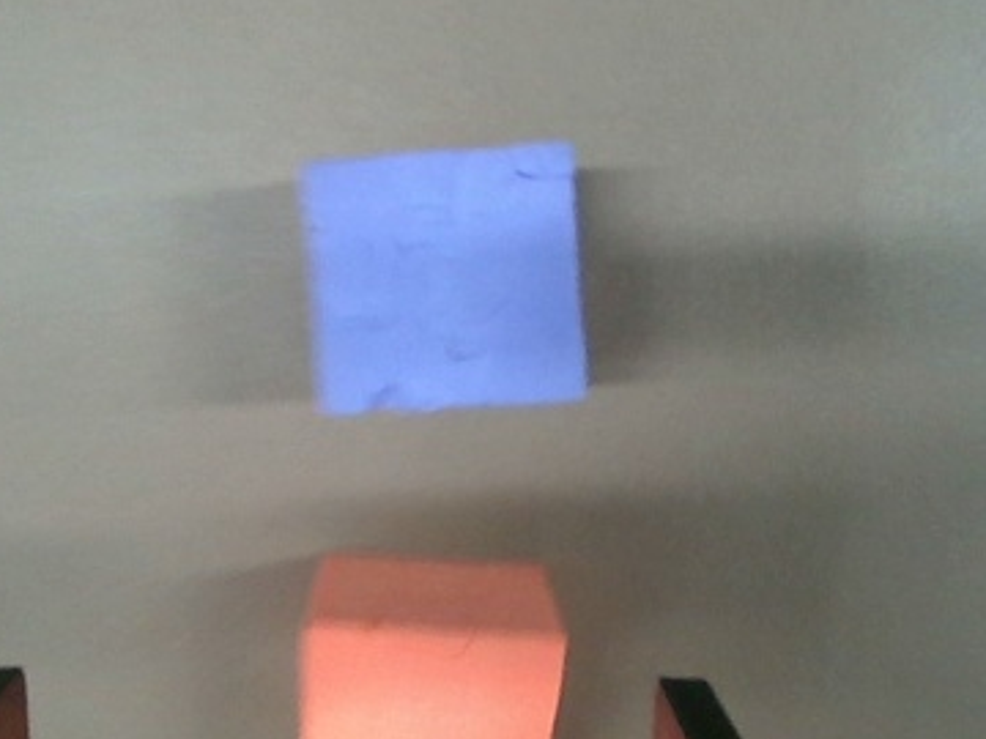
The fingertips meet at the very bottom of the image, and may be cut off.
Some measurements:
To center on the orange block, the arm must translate right.
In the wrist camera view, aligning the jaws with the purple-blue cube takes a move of 0.7 inches right and 2.7 inches up.
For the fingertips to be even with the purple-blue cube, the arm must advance 3.3 inches.
